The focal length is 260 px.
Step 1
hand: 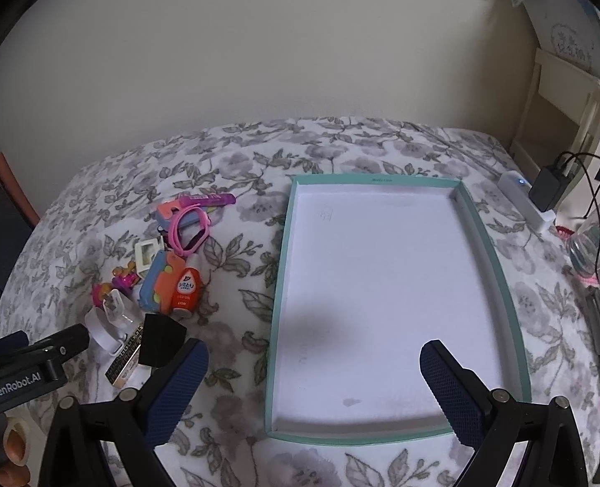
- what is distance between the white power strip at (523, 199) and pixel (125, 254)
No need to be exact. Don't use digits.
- Sixty-three centimetres
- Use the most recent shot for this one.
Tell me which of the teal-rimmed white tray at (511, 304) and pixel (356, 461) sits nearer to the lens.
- Pixel (356, 461)
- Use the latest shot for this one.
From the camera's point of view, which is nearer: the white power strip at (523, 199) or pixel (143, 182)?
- The white power strip at (523, 199)
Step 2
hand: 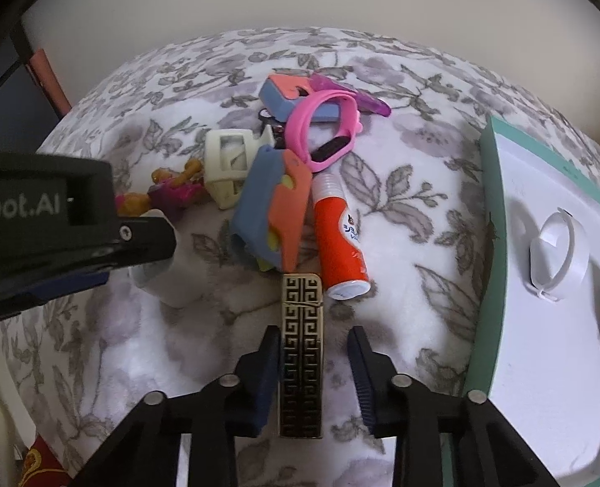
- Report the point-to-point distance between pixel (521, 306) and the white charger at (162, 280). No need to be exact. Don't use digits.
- Twenty-one centimetres
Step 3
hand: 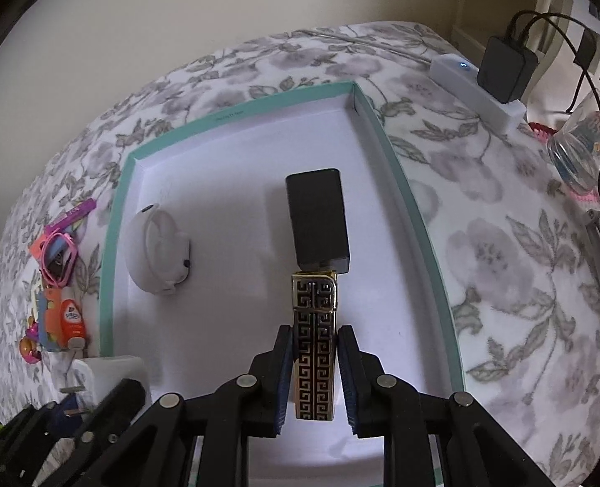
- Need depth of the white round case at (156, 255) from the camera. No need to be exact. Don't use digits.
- Fifteen centimetres
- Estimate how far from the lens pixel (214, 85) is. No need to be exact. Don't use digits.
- Twenty-eight centimetres
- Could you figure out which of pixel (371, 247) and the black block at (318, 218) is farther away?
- Pixel (371, 247)
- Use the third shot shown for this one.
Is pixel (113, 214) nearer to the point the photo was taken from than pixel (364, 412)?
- No
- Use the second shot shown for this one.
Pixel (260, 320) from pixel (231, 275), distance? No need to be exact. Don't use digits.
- Three centimetres
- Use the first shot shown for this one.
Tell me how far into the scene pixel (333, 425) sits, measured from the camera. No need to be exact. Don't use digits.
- Seventeen centimetres
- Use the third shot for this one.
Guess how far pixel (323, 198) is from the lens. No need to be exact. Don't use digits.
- Thirteen centimetres
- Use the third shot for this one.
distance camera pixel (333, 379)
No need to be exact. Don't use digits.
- Eleven centimetres
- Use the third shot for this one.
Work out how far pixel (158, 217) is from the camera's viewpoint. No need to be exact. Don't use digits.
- Sixteen centimetres
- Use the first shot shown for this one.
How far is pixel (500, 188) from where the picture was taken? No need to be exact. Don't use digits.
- Thirty-three centimetres
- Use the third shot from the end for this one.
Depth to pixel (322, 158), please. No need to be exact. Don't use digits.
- Forty centimetres
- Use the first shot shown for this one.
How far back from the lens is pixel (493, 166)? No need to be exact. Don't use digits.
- Thirty-seven centimetres
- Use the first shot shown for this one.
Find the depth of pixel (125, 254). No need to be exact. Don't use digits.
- Thirty-three centimetres
